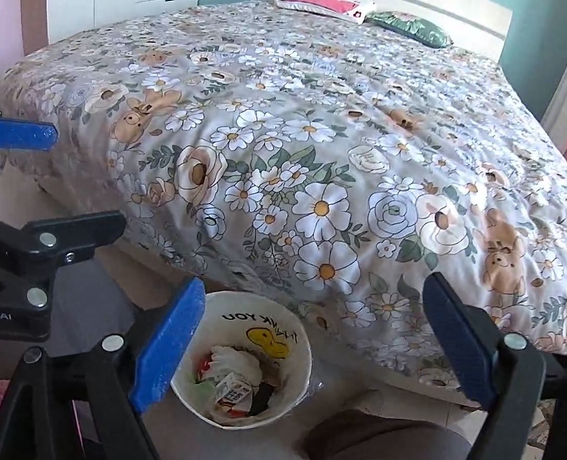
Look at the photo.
Query: Work out how far the surface at column 127, row 45 is from the camera's viewpoint.
Result: About 29.6 in.
Query: Which has the lower depth value, the trash near column 234, row 378 or the bin near column 300, row 352?
Result: The bin.
Query: The surface at column 442, row 149 or the surface at column 496, row 346, which one's closer?
Result: It's the surface at column 496, row 346.
